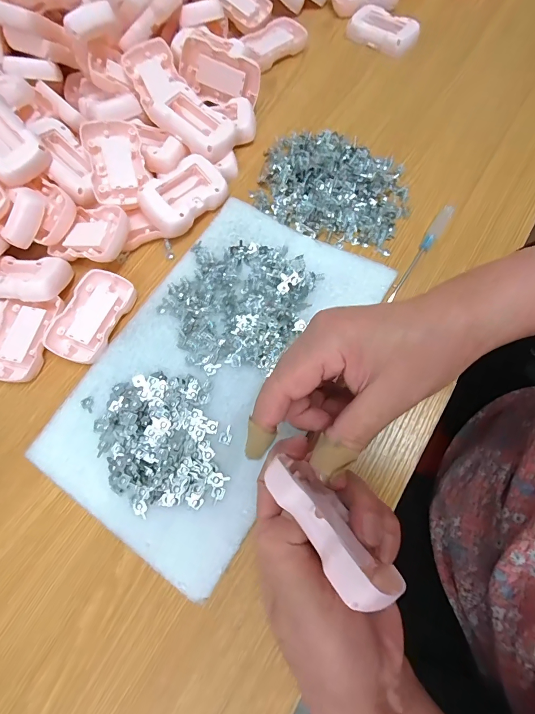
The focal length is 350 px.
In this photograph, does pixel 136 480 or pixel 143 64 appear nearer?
pixel 136 480

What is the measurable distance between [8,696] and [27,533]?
102mm

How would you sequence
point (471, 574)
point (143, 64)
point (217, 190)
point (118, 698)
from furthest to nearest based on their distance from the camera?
point (143, 64), point (217, 190), point (471, 574), point (118, 698)

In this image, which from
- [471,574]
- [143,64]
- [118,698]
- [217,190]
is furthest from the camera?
[143,64]

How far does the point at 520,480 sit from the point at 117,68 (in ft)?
1.91

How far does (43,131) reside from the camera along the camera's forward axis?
1.137 ft

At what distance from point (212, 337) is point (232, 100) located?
0.29 m

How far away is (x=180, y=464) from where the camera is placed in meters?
0.27

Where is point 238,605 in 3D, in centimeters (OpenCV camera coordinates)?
(-2.0, 17.6, 24.5)

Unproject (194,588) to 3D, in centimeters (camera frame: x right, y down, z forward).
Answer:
(-5.1, 16.1, 24.1)

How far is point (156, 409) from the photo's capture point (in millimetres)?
282

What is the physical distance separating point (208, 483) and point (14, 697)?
19.1 centimetres

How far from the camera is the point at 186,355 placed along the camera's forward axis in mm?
301

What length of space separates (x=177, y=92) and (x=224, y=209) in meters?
0.14

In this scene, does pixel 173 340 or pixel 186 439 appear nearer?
pixel 186 439

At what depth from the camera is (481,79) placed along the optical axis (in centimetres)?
47.9

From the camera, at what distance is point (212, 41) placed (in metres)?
0.40

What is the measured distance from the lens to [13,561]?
0.27m

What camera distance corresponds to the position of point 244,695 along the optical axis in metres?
0.23

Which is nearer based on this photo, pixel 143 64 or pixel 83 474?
pixel 83 474

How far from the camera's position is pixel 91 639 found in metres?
0.24

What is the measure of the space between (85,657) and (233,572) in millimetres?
116

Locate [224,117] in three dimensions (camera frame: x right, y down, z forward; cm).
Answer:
(-4.5, -25.1, 36.3)
